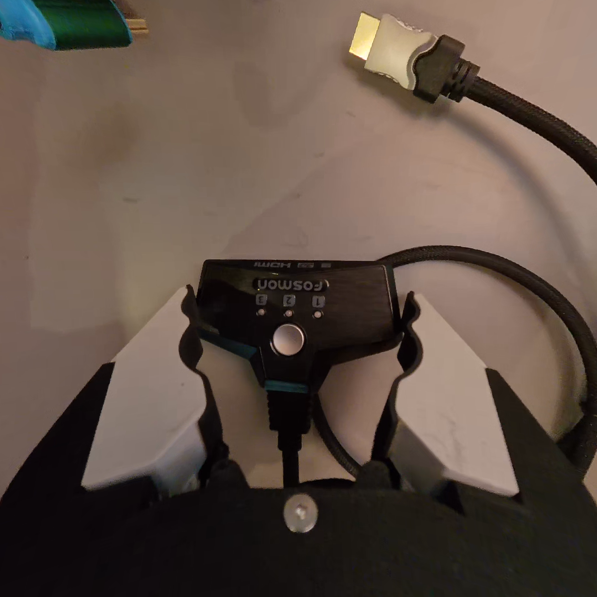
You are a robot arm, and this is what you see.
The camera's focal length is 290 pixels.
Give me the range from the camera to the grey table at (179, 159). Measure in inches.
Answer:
6.0 in
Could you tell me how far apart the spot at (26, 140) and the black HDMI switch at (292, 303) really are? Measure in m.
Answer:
0.164 m
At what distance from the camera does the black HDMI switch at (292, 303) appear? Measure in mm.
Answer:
127 mm
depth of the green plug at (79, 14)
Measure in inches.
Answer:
3.4 in
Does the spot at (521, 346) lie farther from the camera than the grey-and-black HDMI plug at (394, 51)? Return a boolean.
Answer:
True
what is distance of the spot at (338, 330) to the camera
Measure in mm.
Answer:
124 mm
